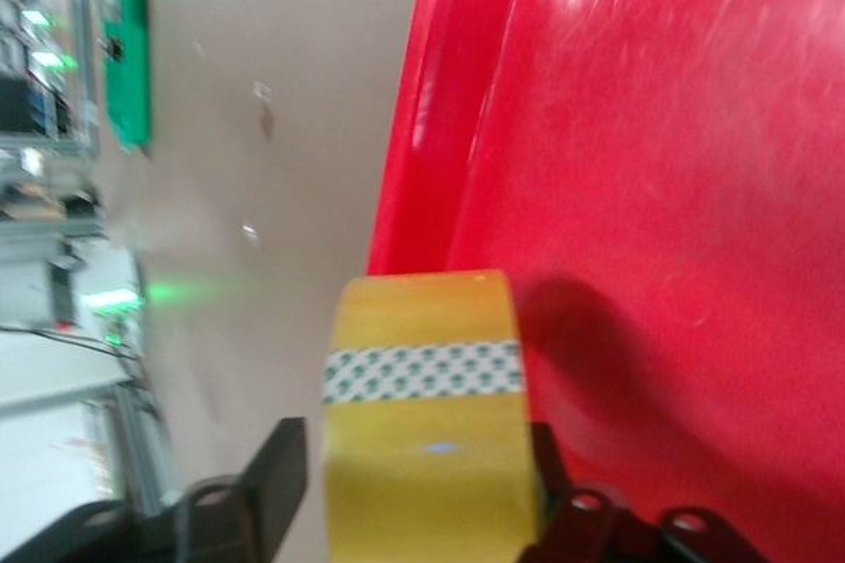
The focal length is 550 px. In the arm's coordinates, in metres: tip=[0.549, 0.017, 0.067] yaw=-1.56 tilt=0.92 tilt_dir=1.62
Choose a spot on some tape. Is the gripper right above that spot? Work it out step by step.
Tape: pixel (424, 389)
Spot straight below the gripper: (572, 388)
Error right in the picture ≈ 0.024 m (measured parallel to the ground, though from here the point appears left of the landing spot)
Error up in the picture ≈ 0.030 m
Picture right, in the arm's axes = (cos(yaw), sin(yaw)) = (cos(-1.56), sin(-1.56)) = (0.011, -1.000)
Picture up, in the arm's axes = (-sin(yaw), cos(yaw)) = (1.000, 0.011)
Move = error right · picture right + error up · picture up = 0.024 · (0.011, -1.000) + 0.030 · (1.000, 0.011) = (0.030, -0.024) m
Goal = tip + move = (0.549, 0.017) + (0.030, -0.024) = (0.579, -0.007) m
Length of the move = √(0.030² + (-0.024)²) = 0.038 m
Lined up (within 0.02 m)? 0.038 ≥ 0.02, so no
